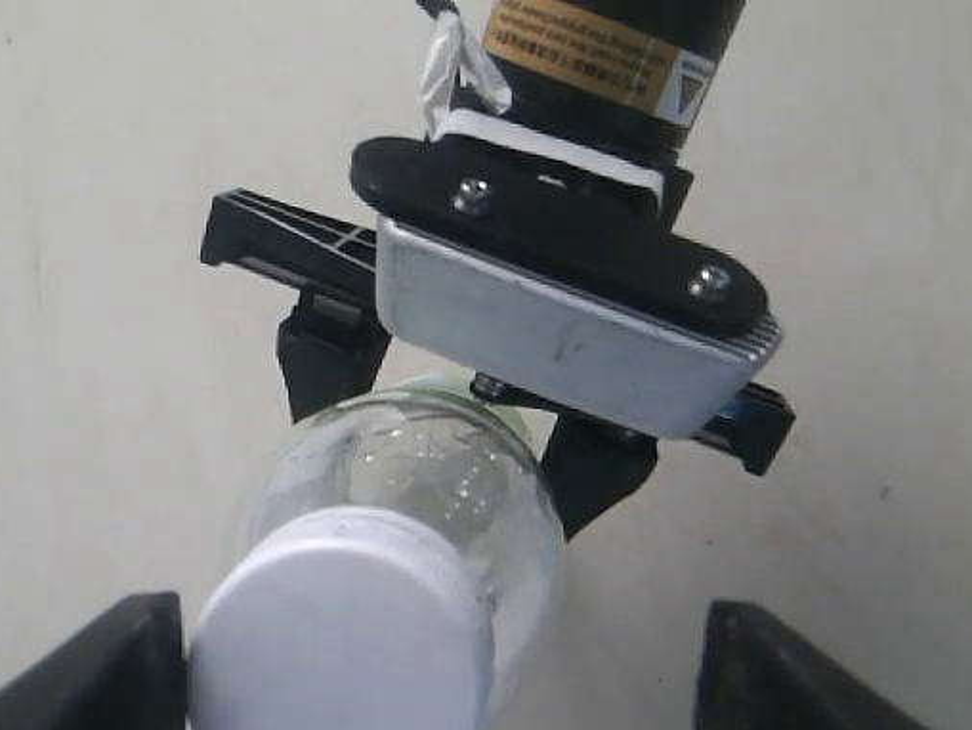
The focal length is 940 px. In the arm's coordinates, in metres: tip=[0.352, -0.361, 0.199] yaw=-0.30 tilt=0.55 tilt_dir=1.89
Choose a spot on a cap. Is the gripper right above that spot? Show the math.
Cap: at (340, 669)
Spot straight below the gripper: (454, 667)
Gap right in the image ≈ -0.013 m
Gap up in the image ≈ 0.000 m
Image right, in the arm's axes = (cos(yaw), sin(yaw)) = (cos(-0.30), sin(-0.30)) = (0.955, -0.296)
Image up, in the arm's axes = (-sin(yaw), cos(yaw)) = (0.296, 0.955)
Move = gap right · image right + gap up · image up = -0.013 · (0.955, -0.296) + 0.000 · (0.296, 0.955) = (-0.012, 0.004) m
New position = tip + move = (0.352, -0.361) + (-0.012, 0.004) = (0.340, -0.357) m
Length of the move = √((-0.012)² + 0.004²) = 0.013 m
Lined up (within 0.02 m)? 0.013 < 0.02, so yes
